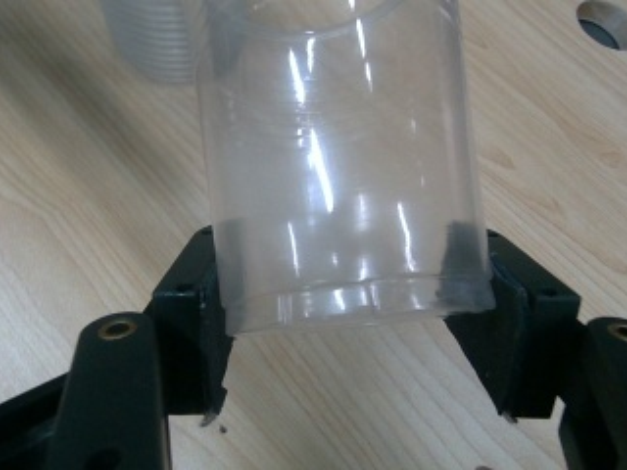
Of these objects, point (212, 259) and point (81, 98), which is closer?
point (212, 259)

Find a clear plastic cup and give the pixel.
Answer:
[341,155]

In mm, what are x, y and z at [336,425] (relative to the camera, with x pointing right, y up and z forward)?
(9, -80, 179)

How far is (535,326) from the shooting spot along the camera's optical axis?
0.236 ft

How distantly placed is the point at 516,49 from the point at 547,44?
28 millimetres

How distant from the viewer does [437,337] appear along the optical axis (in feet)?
0.663

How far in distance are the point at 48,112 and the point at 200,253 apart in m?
0.180

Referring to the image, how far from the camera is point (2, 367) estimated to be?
0.165 meters

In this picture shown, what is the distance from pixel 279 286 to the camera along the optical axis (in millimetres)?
74

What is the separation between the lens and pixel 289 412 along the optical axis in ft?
0.584

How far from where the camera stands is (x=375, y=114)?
0.073 metres

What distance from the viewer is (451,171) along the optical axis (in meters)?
0.077

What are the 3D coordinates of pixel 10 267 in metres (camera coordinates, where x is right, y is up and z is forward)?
(-0.131, -0.014, 0.179)

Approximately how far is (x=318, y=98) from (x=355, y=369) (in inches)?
5.70

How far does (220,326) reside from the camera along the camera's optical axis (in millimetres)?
80

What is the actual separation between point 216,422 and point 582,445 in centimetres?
14.0

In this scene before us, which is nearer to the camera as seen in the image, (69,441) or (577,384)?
(69,441)

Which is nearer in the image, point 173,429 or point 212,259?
point 212,259
